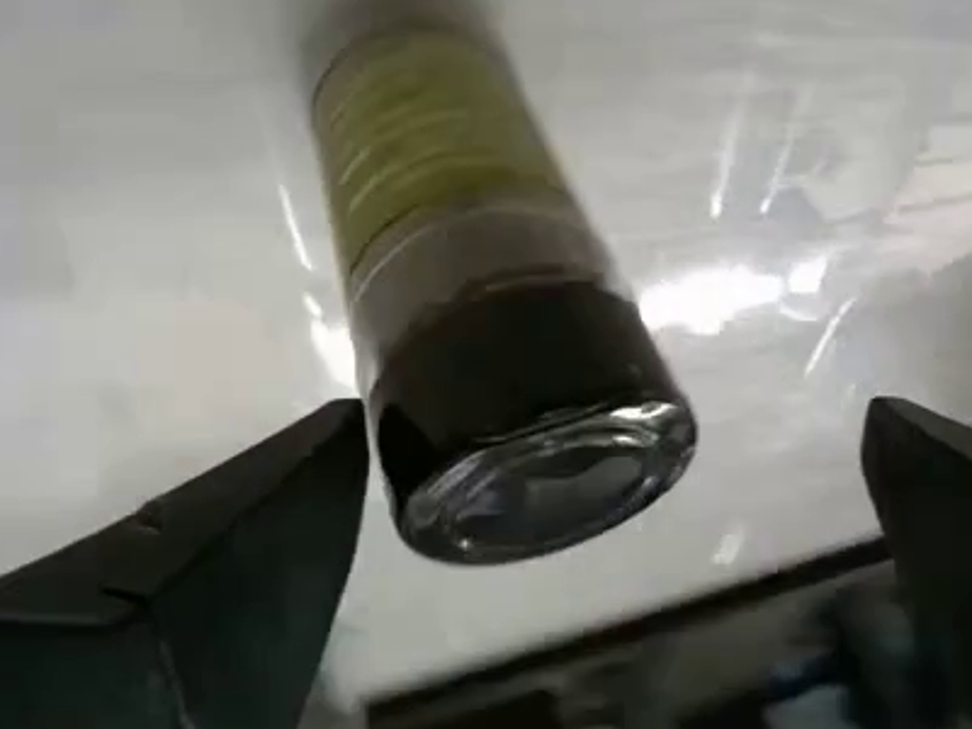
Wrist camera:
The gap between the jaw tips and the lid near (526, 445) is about 2.0cm.
